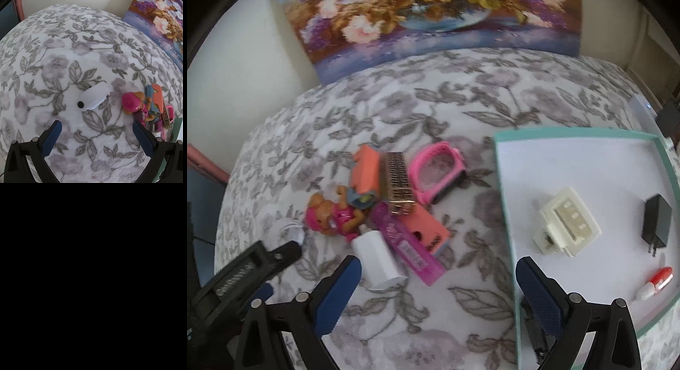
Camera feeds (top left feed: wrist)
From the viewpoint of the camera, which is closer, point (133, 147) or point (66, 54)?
point (133, 147)

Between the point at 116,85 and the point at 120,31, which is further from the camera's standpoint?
the point at 120,31

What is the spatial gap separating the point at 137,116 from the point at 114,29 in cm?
27.6

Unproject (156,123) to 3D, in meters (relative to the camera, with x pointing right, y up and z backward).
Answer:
(0.134, -0.064, -0.132)

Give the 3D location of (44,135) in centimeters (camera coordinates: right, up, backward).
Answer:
(-4.9, -4.4, -7.0)

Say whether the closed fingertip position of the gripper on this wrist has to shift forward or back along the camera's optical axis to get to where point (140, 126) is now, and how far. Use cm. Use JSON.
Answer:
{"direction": "back", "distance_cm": 4.5}

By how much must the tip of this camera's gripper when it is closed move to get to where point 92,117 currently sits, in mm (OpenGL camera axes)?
(-5, -4, -20)

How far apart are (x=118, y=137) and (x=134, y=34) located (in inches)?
13.47

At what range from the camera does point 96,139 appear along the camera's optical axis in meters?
0.137

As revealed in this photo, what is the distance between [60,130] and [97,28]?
0.957 ft

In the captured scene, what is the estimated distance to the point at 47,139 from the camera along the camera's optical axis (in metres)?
0.066

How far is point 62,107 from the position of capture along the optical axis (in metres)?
0.147

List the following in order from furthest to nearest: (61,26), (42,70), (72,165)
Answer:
(61,26)
(42,70)
(72,165)

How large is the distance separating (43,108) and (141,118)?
7.22 inches

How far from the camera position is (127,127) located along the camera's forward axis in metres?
0.149

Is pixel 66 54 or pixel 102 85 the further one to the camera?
pixel 66 54

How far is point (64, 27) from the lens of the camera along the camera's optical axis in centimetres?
21.4

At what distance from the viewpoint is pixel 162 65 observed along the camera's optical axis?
0.215m

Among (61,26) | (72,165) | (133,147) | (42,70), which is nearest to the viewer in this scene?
(72,165)

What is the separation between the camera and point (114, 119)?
0.496 feet

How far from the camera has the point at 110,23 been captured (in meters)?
0.246

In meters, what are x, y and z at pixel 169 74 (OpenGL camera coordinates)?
(0.275, 0.066, -0.210)

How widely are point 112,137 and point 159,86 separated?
0.511 feet

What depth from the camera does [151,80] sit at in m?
0.188

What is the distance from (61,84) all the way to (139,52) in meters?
0.235

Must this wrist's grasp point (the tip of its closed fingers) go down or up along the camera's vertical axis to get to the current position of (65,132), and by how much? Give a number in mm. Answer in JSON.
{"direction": "down", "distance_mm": 29}

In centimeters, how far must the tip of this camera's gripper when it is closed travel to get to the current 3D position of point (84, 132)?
3.7
